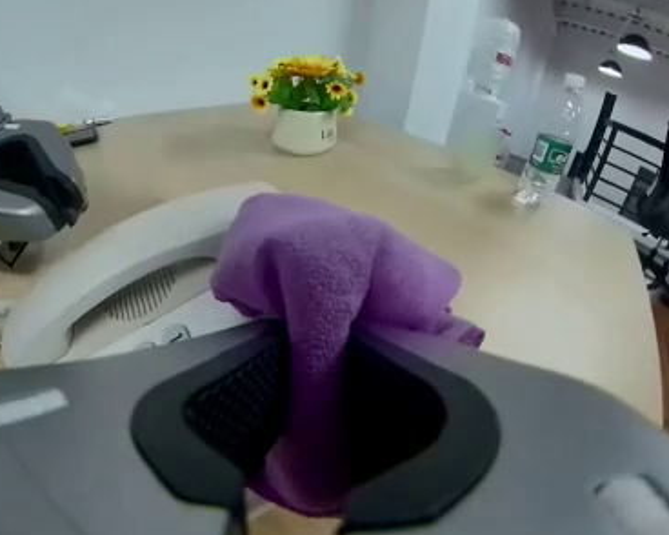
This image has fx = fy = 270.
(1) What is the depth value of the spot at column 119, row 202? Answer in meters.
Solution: 0.275 m.
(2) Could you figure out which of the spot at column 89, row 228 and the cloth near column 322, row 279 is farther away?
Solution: The spot at column 89, row 228.
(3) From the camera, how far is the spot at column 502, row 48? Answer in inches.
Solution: 41.7 in.
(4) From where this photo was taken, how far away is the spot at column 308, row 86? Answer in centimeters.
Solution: 39.0 cm.
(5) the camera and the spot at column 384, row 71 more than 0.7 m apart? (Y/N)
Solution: Y.
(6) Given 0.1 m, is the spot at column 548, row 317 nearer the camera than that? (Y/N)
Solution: N.
